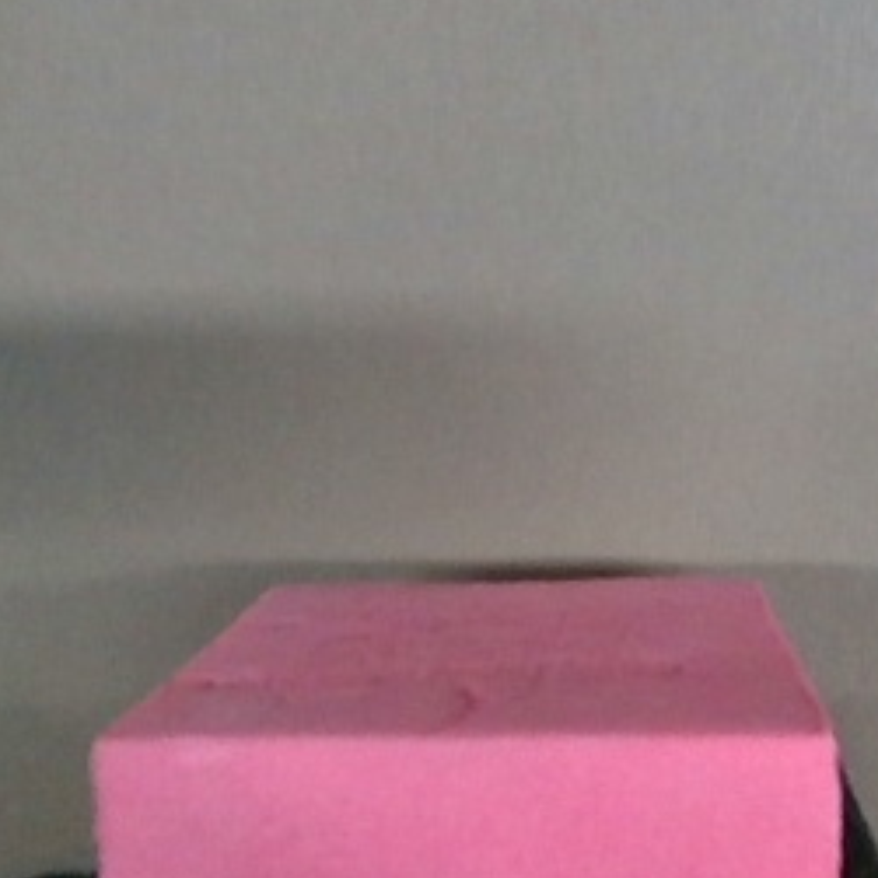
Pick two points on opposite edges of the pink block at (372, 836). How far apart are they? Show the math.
Real span ≈ 5.9 cm
Edge pixels: (99, 836), (837, 836)
Apparent span = 837 − 99 = 738 px
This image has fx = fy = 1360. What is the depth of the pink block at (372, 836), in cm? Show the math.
Depth = focal length × real span ÷ apparent span = 1360 × 5.9 ÷ 738 = 10.9 cm
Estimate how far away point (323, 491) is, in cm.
19.1
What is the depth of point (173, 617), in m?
0.194
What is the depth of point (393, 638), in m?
0.140
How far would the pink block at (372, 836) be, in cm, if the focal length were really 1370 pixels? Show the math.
Depth = focal length × real span ÷ apparent span = 1370 × 5.9 ÷ 738 = 11.0 cm
